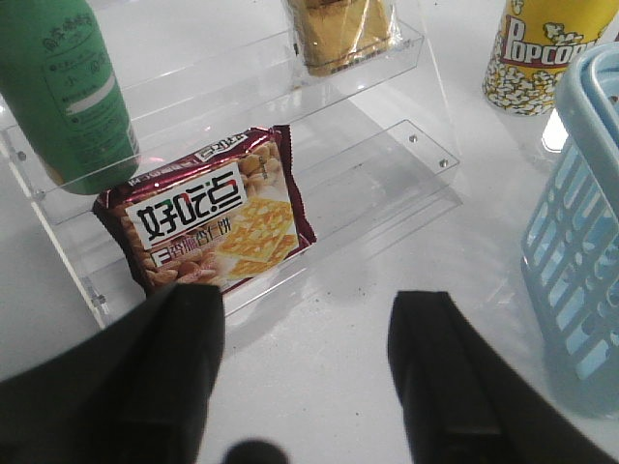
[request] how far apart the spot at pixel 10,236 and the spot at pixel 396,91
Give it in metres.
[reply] 0.445 metres.
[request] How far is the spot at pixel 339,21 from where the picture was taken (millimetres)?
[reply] 394 millimetres.
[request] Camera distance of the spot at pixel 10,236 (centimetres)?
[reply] 43.8 centimetres.
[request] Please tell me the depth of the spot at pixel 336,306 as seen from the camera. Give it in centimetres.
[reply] 40.0 centimetres.
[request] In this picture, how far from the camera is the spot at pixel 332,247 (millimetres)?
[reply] 438 millimetres.
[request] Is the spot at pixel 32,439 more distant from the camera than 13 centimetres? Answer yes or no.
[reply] No.
